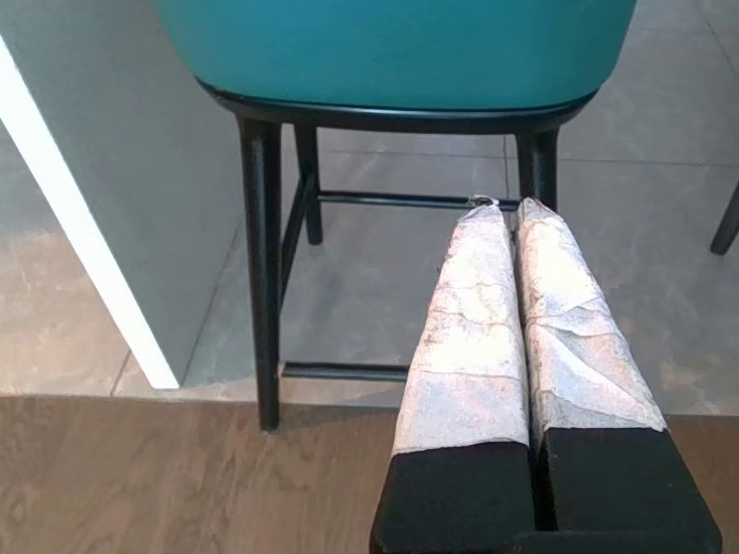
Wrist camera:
Operator: Depth of point (176, 23) from the viewer, in centimeters?
Robot: roughly 50.1 centimetres
Operator: How far is point (310, 427) from where the picture was taken, in centimeters?
Robot: roughly 96.4 centimetres
Operator: How far do you reckon point (573, 207) is from point (310, 427), in centimeters?
Robot: roughly 66.8 centimetres
Operator: distance point (91, 83) and point (373, 351)
Report lengths in centimeters.
Robot: roughly 54.4 centimetres
Operator: Which is farther away in this picture, point (373, 351) or point (347, 226)?
Robot: point (347, 226)
Operator: What's the distance between point (176, 23) and point (137, 156), in centimeters?
Robot: roughly 37.8 centimetres
